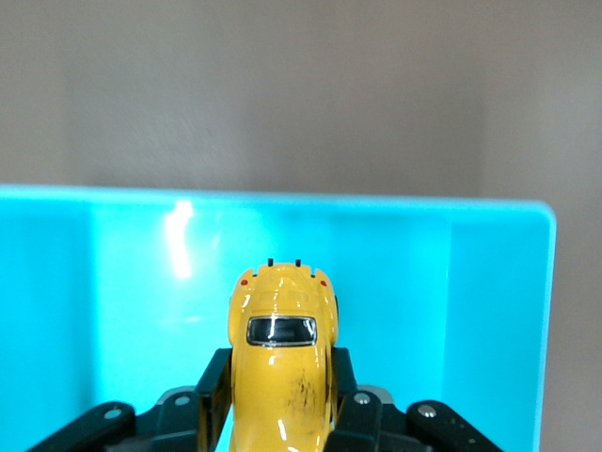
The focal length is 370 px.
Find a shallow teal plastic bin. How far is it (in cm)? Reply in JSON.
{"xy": [118, 278], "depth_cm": 25.0}
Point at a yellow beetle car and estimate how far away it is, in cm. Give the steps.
Position in the image: (283, 320)
Endpoints: (232, 355), (330, 355)
Size in pixels = 330 - 232 = 98 px
True size ≈ 3.7 cm
Distance from the camera = focal length · true size / size in pixels = 370 · 3.7 / 98 = 14.0 cm
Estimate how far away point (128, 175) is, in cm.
24.6
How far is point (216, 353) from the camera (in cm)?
15.7
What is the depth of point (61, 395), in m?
0.234
